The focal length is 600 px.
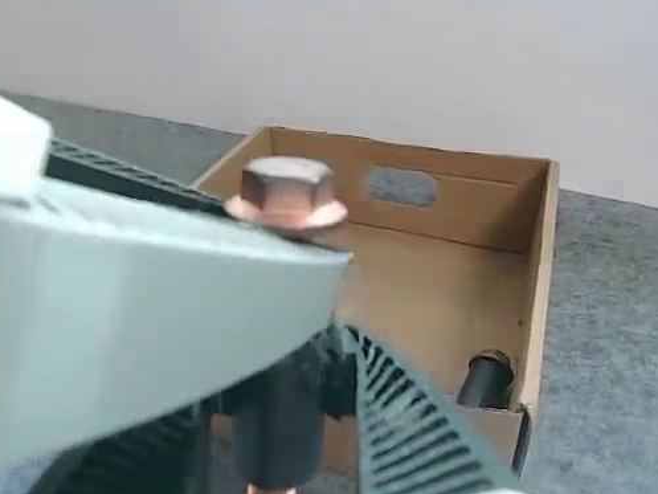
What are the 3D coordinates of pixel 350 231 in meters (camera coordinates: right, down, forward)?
(0.014, -0.011, 0.396)

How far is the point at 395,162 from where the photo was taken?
364mm

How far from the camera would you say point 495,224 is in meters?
0.360

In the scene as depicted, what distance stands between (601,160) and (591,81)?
2.29 inches

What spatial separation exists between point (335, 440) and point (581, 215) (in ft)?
0.864

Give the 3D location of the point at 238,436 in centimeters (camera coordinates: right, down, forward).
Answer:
(-1.8, 3.8, 12.2)

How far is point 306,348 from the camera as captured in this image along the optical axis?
0.110 m

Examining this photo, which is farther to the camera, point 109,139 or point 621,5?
point 109,139

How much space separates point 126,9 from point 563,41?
14.13 inches

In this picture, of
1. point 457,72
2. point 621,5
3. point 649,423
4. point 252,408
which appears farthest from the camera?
point 457,72

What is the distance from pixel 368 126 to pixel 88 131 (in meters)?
0.277

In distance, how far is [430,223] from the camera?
37.8 centimetres

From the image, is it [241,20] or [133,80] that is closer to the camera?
[241,20]

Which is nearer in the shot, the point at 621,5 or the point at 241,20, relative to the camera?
the point at 621,5

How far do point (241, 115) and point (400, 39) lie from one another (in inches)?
6.51

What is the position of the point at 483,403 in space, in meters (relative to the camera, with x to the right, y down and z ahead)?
(0.067, 0.067, 0.258)

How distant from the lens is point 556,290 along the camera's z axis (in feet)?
1.123

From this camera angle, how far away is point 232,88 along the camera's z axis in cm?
51.0

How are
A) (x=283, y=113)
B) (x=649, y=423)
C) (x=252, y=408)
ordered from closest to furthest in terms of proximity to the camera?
(x=252, y=408) → (x=649, y=423) → (x=283, y=113)

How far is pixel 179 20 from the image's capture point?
49.6 cm

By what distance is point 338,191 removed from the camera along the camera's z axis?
1.286 ft

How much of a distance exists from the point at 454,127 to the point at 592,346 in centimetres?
20.0

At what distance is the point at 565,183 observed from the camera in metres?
0.429
